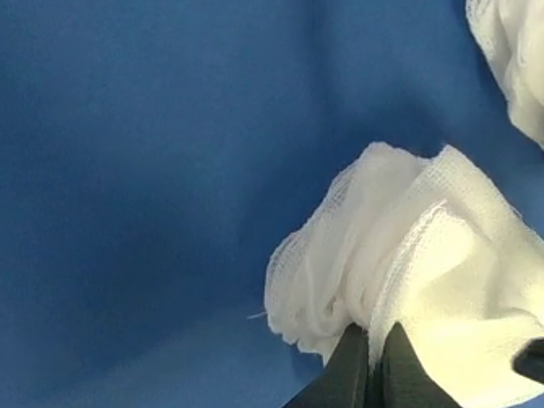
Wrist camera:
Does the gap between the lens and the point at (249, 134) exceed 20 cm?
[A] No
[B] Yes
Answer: A
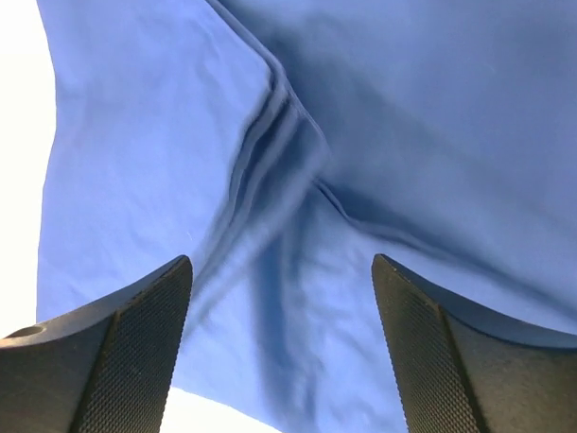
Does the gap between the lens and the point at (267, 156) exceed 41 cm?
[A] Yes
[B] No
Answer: B
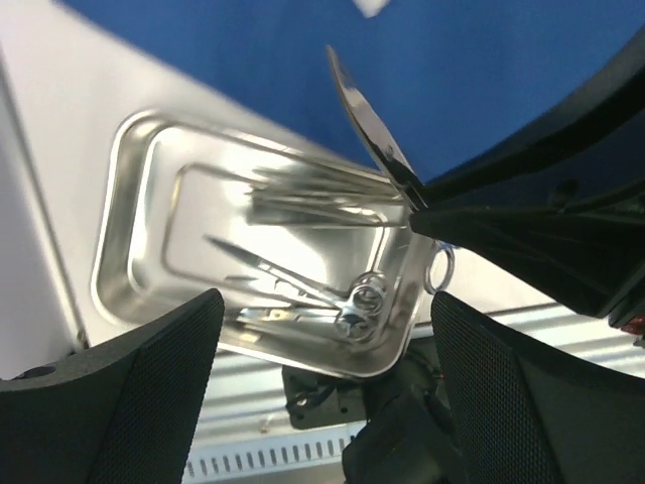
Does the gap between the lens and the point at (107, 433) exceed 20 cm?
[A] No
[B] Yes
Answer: A
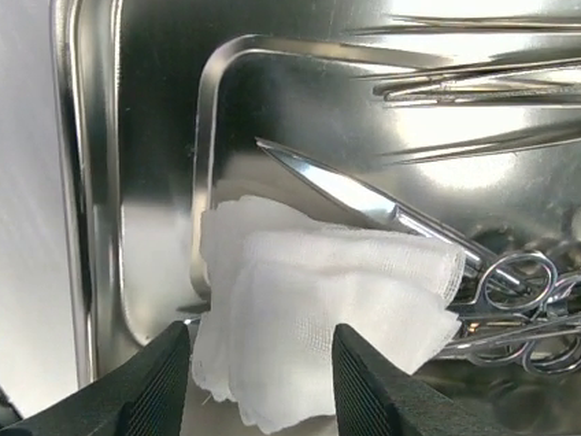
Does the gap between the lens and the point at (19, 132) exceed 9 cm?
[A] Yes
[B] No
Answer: A
